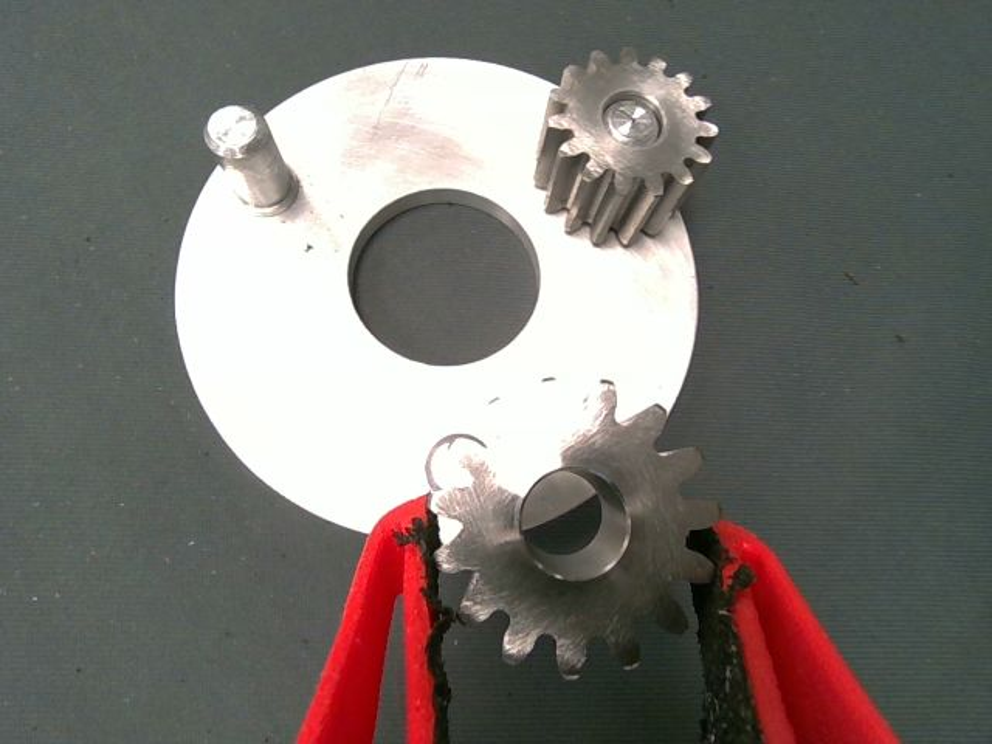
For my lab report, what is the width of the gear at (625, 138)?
3.7 centimetres
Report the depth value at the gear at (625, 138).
13.7 centimetres
